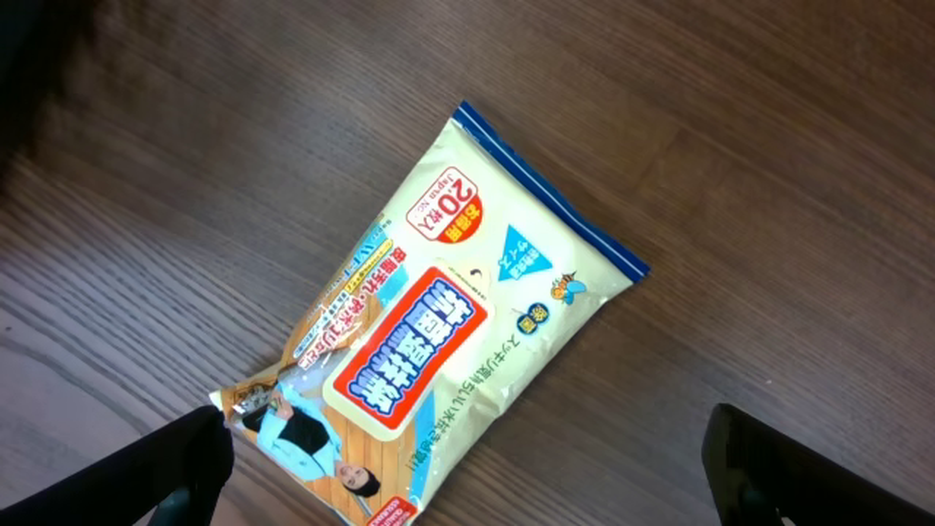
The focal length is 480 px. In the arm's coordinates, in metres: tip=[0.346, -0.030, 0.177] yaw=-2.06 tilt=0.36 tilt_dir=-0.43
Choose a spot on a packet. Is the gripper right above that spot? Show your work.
Packet: at (478, 272)
Where the gripper would land: (472, 298)
Error right in the picture ≈ 0.003 m
Error up in the picture ≈ 0.014 m
Picture right, in the arm's axes = (cos(yaw), sin(yaw)) = (cos(-2.06), sin(-2.06)) = (-0.470, -0.883)
Picture up, in the arm's axes = (-sin(yaw), cos(yaw)) = (0.883, -0.470)
Move = error right * picture right + error up * picture up = 0.003 * (-0.470, -0.883) + 0.014 * (0.883, -0.470) = (0.011, -0.009) m
Target = tip + move = (0.346, -0.030) + (0.011, -0.009) = (0.357, -0.039) m
Distance to move = sqrt(0.011^2 + (-0.009)^2) = 0.014 m
Lined up (within 0.02 m)? 0.014 < 0.02, so yes
